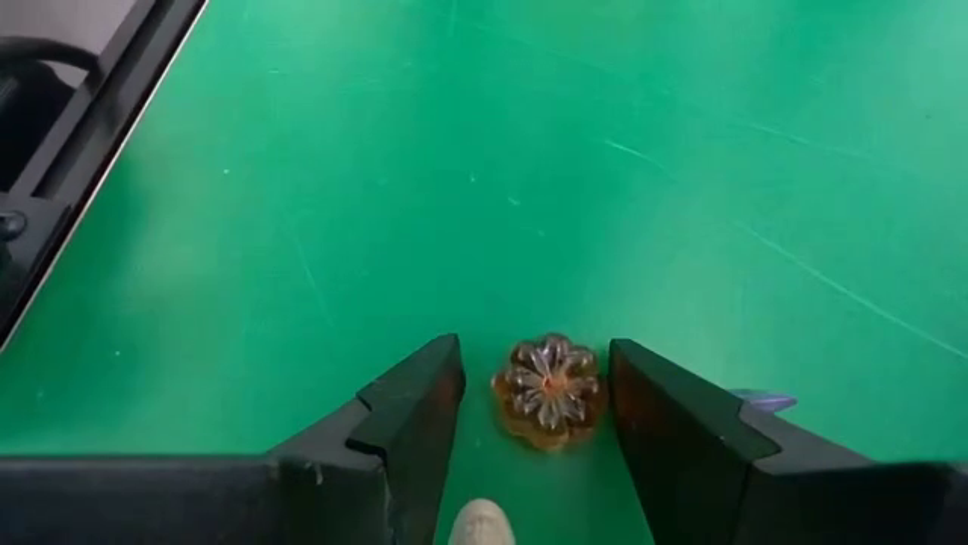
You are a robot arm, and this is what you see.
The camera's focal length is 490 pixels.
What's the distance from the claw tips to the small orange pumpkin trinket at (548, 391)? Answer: 0.6 inches.
